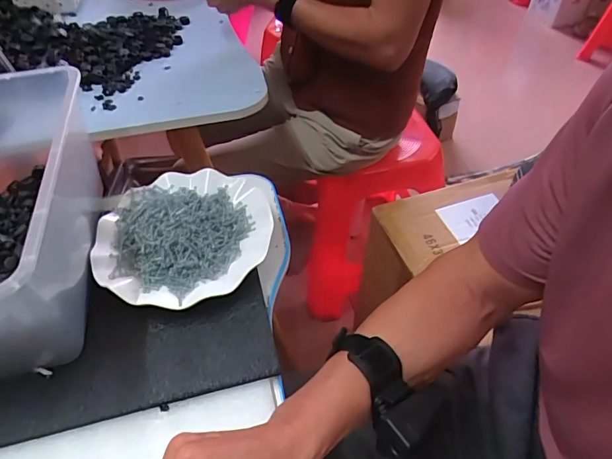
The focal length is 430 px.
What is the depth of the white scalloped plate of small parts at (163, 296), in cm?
45.1
